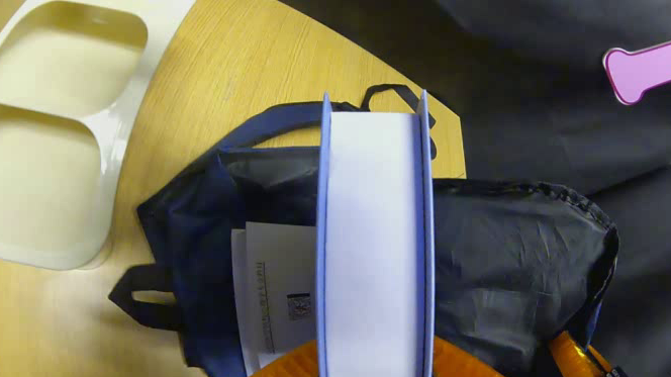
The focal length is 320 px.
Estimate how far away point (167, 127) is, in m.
0.26
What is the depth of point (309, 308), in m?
0.28
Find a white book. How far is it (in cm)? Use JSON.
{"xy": [269, 293], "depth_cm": 25.3}
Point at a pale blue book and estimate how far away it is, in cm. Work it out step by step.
Position in the image: (375, 273)
Edge pixels: (313, 294), (434, 294)
Size in pixels = 434 - 313 = 121 px
Actual size ≈ 4.3 cm
Depth = focal length * actual size / size in pixels = 320 * 4.3 / 121 = 11.4 cm
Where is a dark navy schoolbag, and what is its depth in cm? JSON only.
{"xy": [526, 263], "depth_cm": 25.8}
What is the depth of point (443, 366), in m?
0.11
